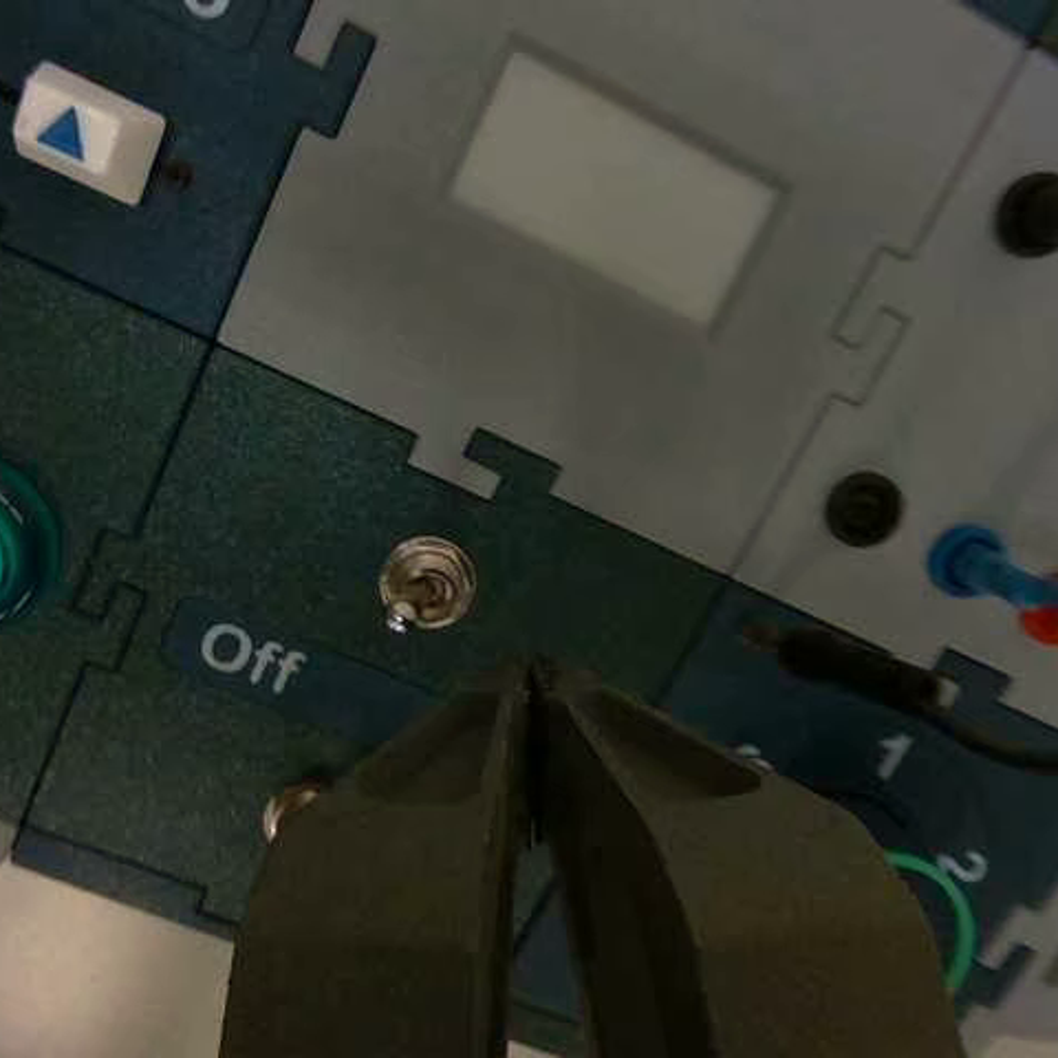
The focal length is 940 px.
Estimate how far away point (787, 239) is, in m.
0.16
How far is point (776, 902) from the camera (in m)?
0.07
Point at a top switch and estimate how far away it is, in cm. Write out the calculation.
Location: (84, 131)
Edges: (66, 174), (106, 88)
Apparent size = √((106 − 66)² + (174 − 88)²) = 95 px
Physical size ≈ 1.4 cm
Depth = focal length × physical size ÷ apparent size = 940 × 1.4 ÷ 95 = 13.9 cm
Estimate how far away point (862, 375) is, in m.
0.17
